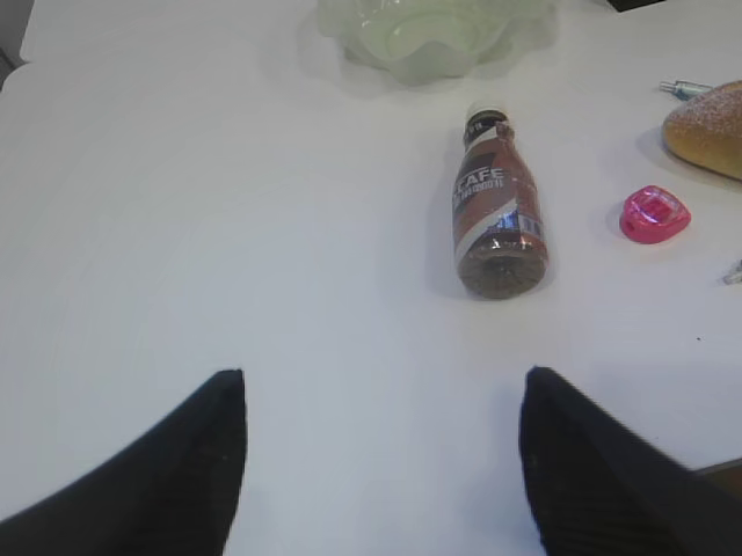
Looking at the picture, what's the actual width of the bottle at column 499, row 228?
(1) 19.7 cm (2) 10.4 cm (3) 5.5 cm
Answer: (3) 5.5 cm
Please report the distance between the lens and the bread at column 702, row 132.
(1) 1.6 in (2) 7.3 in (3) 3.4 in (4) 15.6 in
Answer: (4) 15.6 in
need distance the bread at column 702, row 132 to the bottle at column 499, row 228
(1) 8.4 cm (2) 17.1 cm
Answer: (2) 17.1 cm
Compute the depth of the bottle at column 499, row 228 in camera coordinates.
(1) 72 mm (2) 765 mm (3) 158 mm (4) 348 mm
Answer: (4) 348 mm
